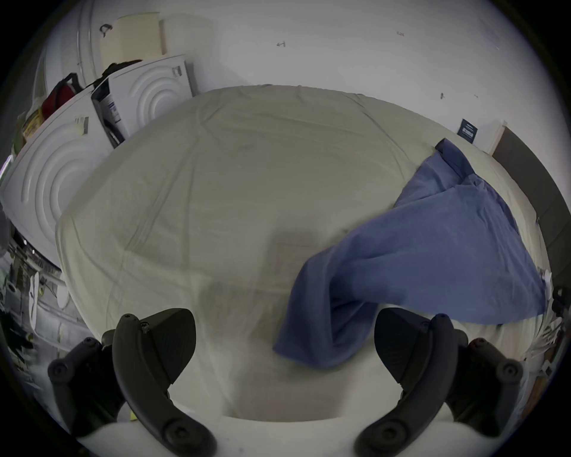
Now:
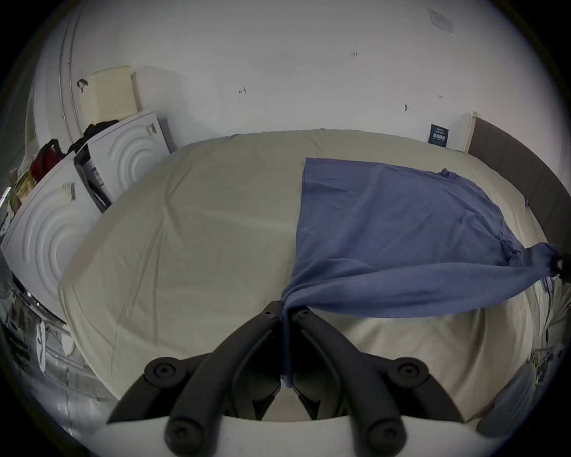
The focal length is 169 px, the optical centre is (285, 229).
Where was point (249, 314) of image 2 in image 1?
[328, 229]
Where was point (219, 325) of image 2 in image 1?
[290, 240]
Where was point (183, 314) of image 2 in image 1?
[232, 229]
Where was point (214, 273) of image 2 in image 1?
[277, 185]
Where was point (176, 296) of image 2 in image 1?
[222, 208]
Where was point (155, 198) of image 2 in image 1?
[184, 125]
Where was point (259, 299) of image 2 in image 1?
[337, 214]
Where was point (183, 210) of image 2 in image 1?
[225, 132]
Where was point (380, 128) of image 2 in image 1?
[414, 108]
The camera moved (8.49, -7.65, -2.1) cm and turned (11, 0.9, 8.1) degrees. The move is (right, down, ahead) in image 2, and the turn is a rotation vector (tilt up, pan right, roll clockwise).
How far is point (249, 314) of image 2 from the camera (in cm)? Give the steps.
In image 1: (328, 229)
Lens distortion: too large to triangulate
Estimated depth ≈ 18.3 cm
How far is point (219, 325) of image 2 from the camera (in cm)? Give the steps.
In image 1: (290, 240)
Lens distortion: too large to triangulate
Estimated depth ≈ 17.4 cm
